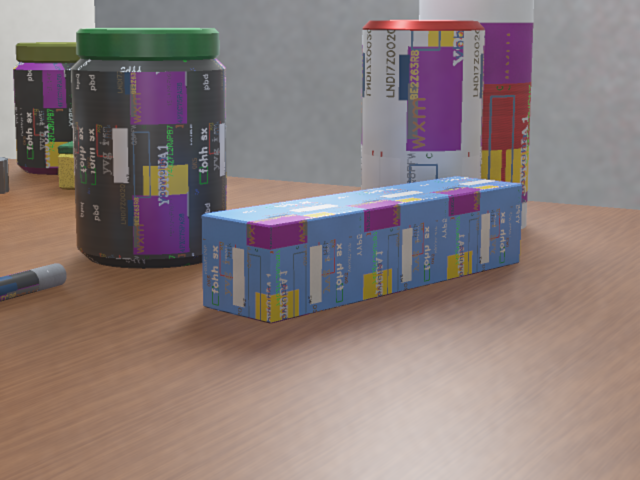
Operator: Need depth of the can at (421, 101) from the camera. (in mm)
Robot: 640 mm
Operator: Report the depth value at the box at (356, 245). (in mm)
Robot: 536 mm
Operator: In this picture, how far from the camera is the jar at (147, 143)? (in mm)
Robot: 596 mm
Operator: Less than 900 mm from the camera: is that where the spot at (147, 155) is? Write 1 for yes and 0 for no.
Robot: 1
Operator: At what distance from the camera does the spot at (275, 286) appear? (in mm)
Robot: 503 mm
